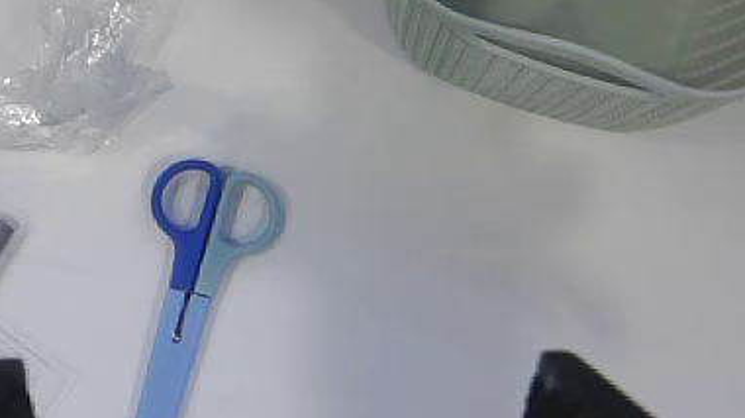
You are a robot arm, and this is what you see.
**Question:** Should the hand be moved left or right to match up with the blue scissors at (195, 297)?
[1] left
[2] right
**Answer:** 1

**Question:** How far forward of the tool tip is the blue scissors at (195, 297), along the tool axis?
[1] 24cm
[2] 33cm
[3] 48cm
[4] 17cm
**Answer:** 1

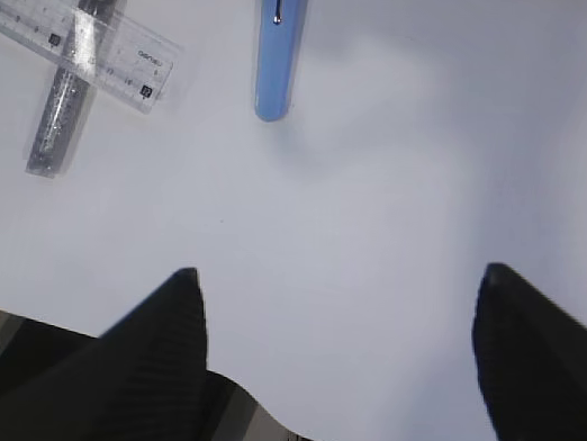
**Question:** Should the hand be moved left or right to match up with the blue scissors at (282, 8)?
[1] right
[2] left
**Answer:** 2

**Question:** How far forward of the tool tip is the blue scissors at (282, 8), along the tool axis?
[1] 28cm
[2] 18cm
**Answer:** 2

